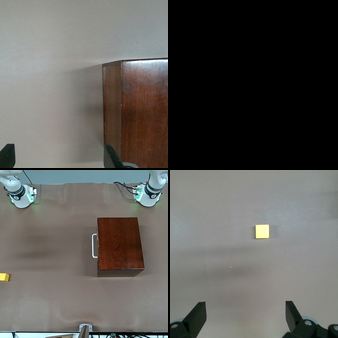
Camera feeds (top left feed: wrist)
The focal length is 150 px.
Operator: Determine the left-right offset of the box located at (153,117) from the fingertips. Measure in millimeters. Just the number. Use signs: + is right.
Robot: 232
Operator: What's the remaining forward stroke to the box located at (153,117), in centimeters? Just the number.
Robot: 22.9
